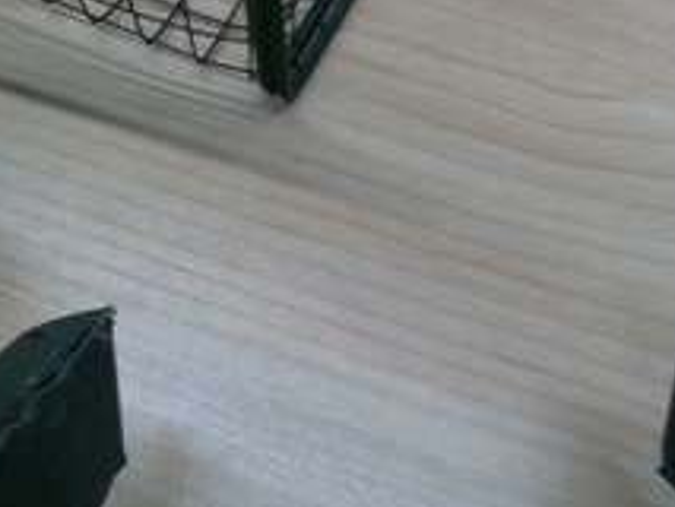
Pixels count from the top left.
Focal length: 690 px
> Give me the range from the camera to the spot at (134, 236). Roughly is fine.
About 13 centimeters.
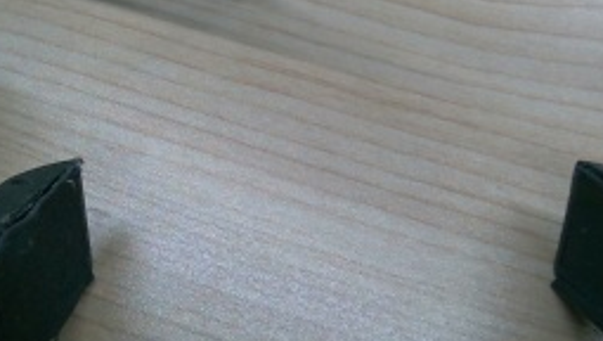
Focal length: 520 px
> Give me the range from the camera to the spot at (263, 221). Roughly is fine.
About 10 centimeters.
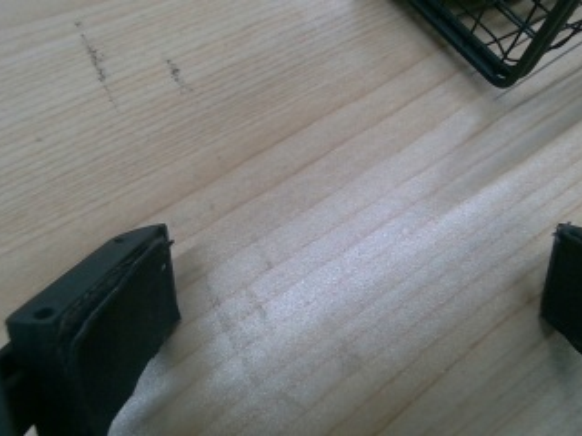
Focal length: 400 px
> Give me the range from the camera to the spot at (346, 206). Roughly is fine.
About 11 centimeters.
